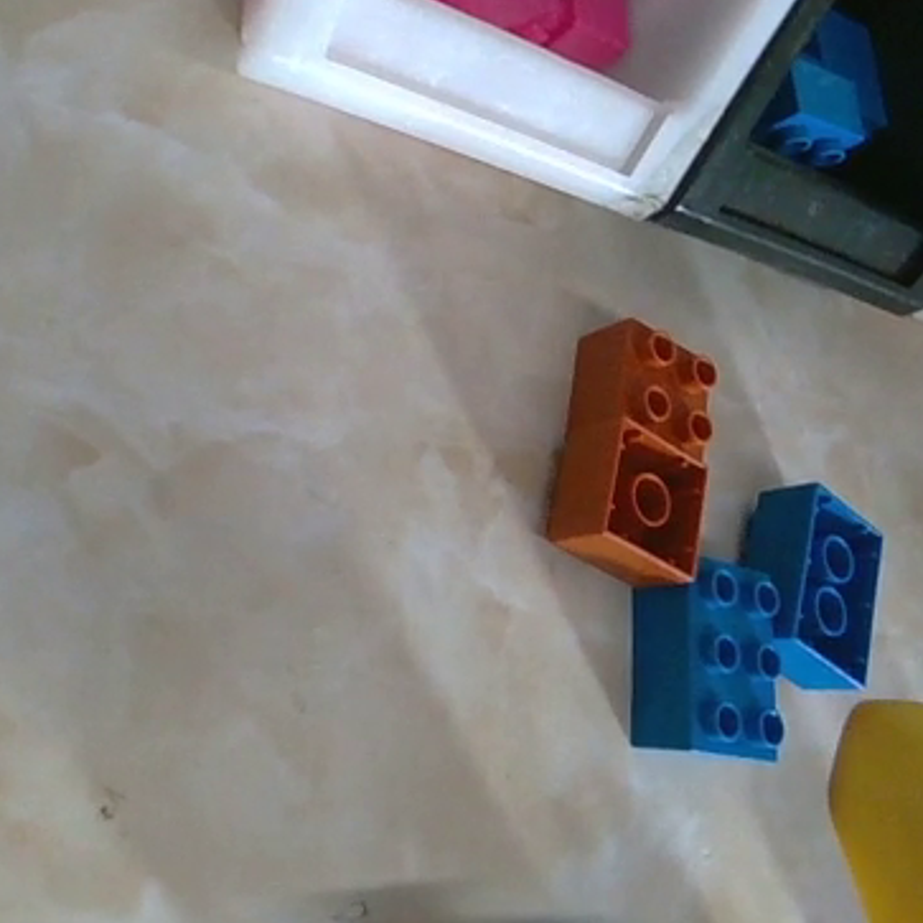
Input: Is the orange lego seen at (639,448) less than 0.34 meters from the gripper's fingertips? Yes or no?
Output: yes
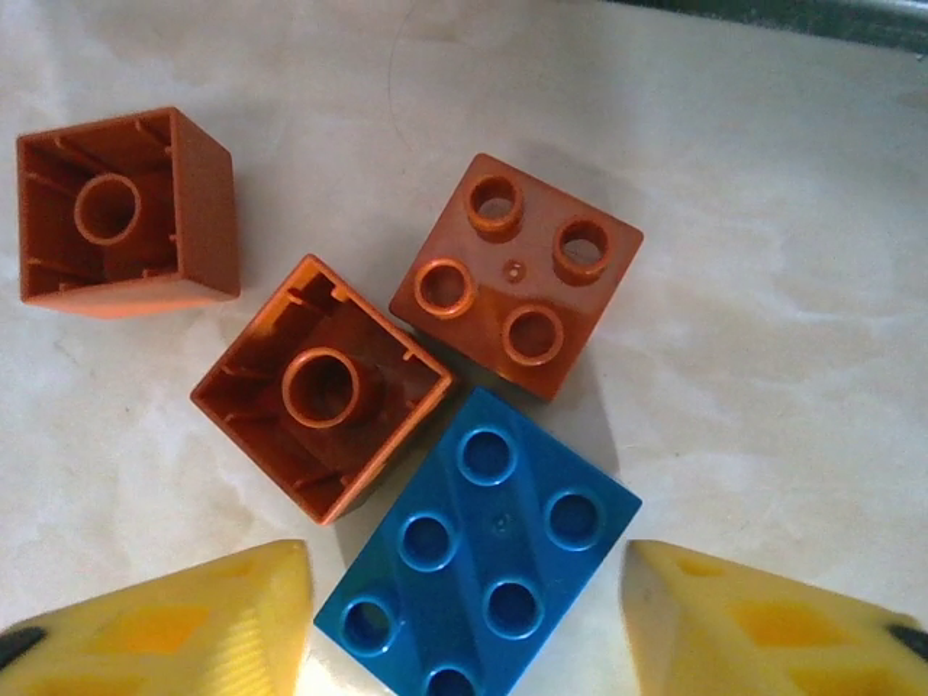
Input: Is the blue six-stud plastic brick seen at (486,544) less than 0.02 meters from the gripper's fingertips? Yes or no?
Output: yes
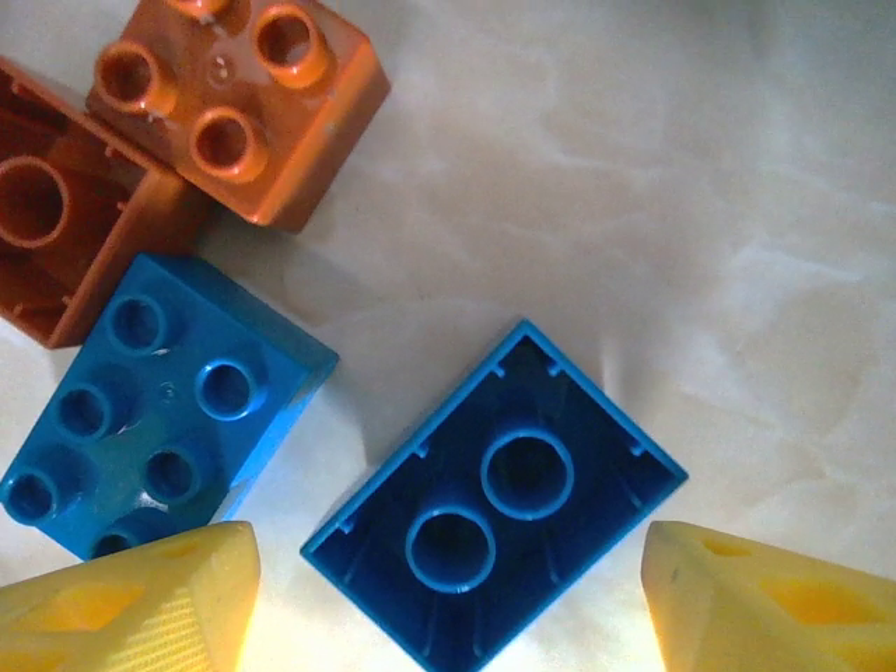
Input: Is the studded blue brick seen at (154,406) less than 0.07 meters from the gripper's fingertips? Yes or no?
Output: yes
